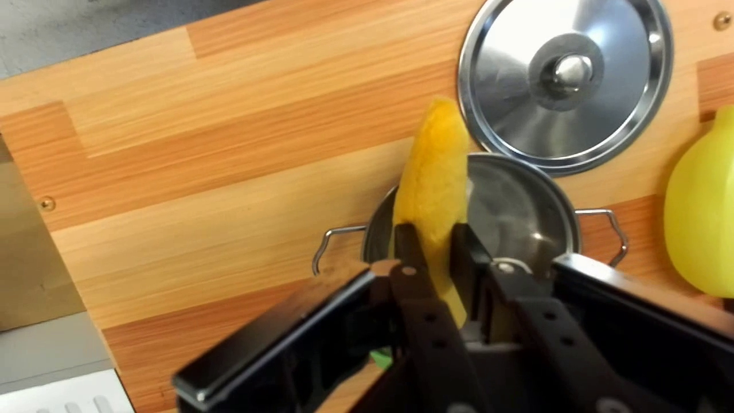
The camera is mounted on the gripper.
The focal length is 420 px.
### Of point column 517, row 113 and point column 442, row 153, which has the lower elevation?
Point column 517, row 113.

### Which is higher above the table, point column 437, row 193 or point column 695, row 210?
Point column 437, row 193.

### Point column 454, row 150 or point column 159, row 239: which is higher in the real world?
Point column 454, row 150.

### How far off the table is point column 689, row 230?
Approximately 2.1 centimetres.

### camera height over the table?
Approximately 21.1 centimetres.

